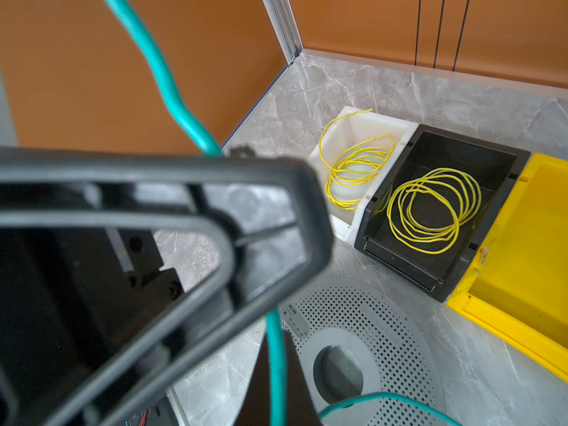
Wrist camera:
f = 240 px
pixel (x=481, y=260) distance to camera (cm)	25
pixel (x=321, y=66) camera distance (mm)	584
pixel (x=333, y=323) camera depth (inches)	12
